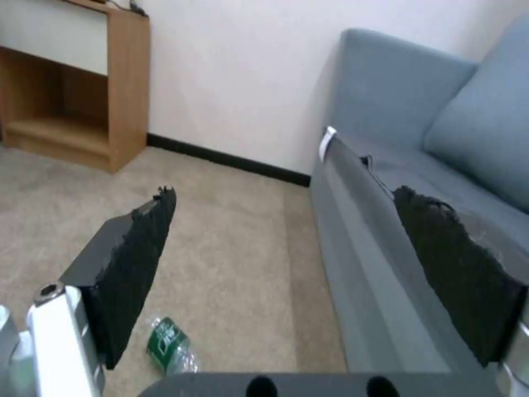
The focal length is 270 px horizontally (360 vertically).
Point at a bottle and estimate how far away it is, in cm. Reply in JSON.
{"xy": [168, 344], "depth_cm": 47.9}
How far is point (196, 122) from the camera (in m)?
1.286
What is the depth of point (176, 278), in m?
0.694
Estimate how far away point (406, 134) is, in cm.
109.6
